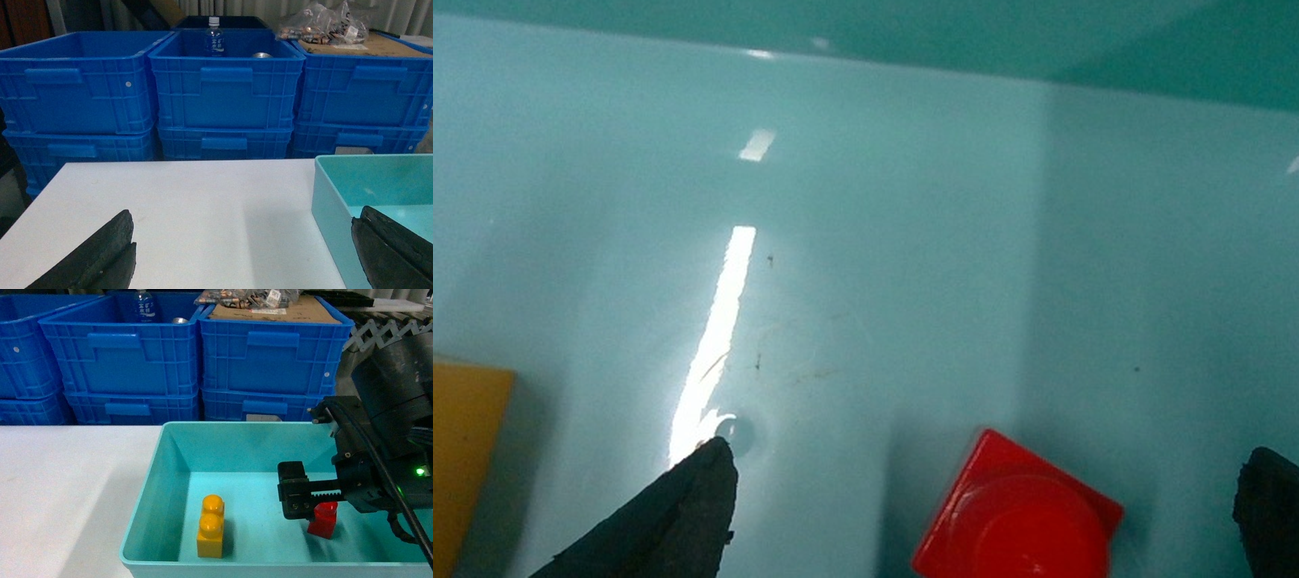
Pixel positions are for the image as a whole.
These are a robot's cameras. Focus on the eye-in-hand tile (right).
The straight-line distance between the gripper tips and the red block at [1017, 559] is 0.017 meters.
